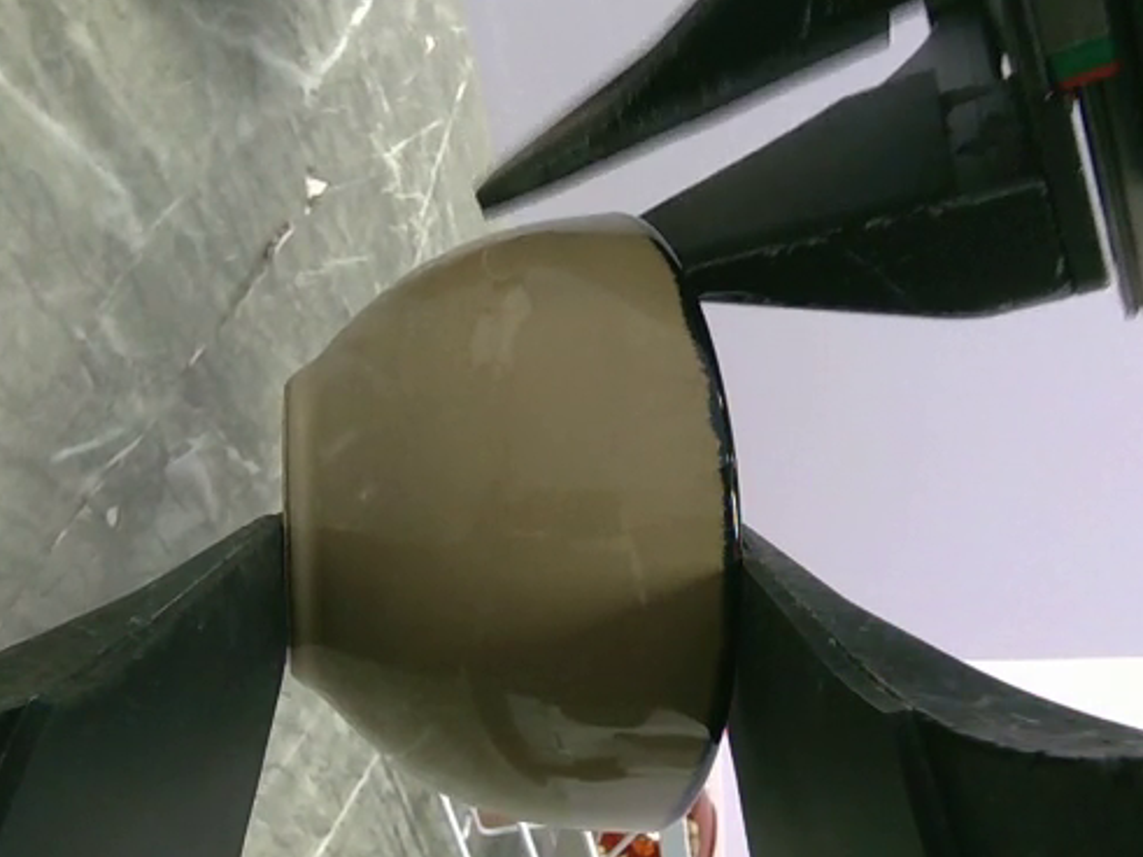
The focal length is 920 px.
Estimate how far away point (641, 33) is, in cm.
56.1
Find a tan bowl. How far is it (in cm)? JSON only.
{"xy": [510, 476], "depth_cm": 12.4}
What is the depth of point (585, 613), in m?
0.120
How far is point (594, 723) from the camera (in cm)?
12.4
